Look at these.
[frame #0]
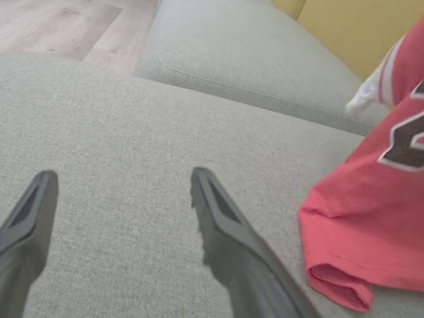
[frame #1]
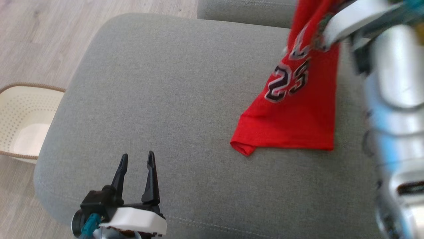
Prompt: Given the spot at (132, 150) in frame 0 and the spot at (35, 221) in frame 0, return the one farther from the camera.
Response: spot at (132, 150) in frame 0

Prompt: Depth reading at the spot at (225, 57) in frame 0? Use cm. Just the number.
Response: 73

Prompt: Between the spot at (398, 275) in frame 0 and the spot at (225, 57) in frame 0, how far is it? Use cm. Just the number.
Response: 54

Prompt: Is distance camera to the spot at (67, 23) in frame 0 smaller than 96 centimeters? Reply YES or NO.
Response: NO.

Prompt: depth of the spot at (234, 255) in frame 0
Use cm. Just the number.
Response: 8

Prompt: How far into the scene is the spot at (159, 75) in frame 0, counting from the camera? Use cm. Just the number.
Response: 67

